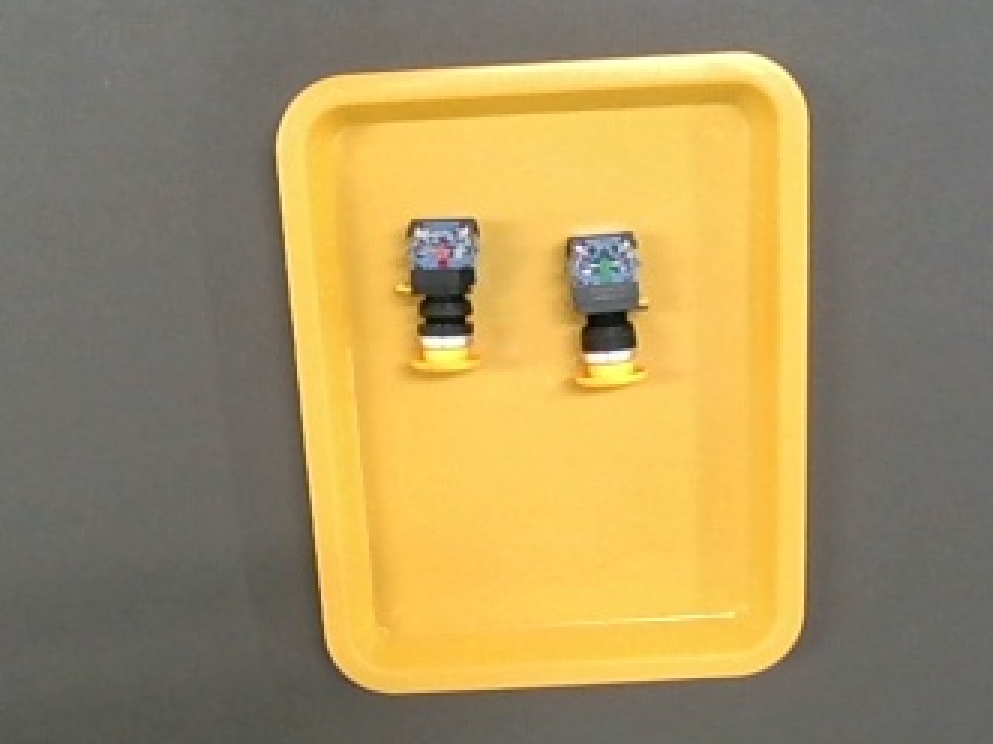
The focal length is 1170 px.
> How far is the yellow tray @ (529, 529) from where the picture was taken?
about 658 mm
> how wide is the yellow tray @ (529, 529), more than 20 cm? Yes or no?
yes
